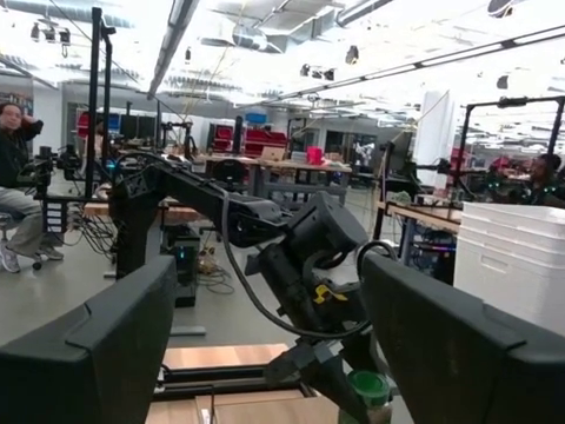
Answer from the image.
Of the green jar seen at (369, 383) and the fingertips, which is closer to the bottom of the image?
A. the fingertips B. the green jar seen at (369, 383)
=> B
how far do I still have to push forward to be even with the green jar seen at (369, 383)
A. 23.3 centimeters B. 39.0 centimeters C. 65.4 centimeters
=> A
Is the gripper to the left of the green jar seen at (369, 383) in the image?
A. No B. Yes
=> B
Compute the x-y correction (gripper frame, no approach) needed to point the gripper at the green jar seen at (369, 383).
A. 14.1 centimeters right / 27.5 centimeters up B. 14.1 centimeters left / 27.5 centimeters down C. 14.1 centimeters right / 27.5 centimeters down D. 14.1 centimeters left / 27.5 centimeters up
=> C
